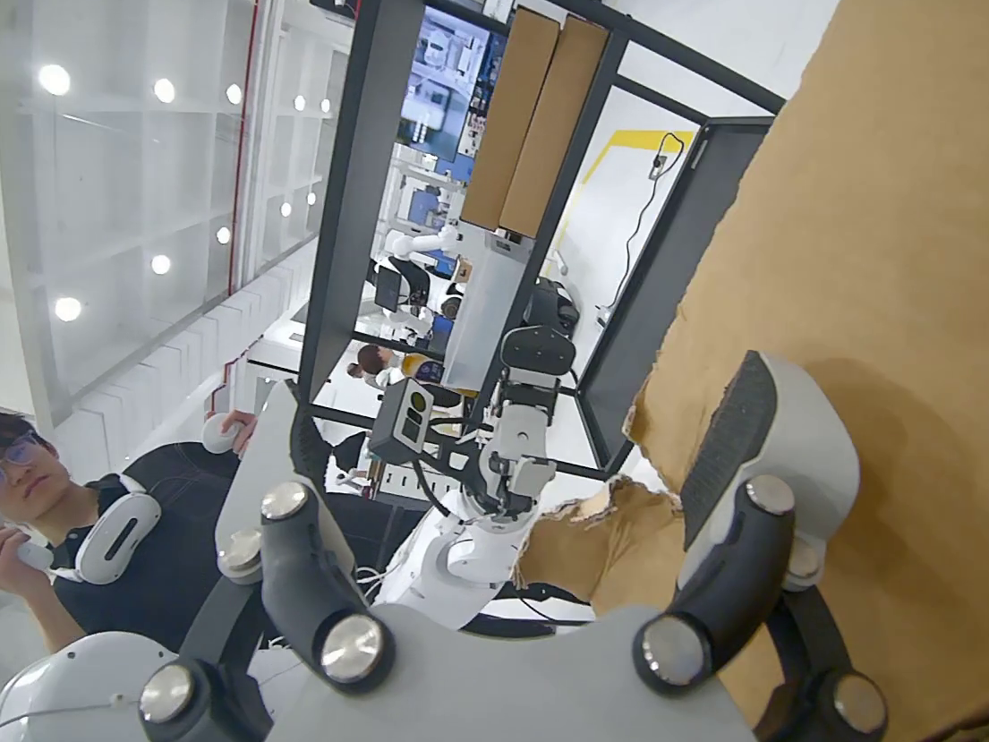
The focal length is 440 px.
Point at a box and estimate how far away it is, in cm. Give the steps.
Pixel: (533, 35)
Opposite edges: (476, 224), (539, 14)
Apparent span = √((539 - 476)² + (224 - 14)²) = 219 px
Actual span ≈ 29.9 cm
Depth = focal length × actual span / apparent span = 440 × 29.9 / 219 = 60.1 cm
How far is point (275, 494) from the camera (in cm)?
8.4
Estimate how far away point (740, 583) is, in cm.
6.8
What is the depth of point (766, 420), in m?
0.08
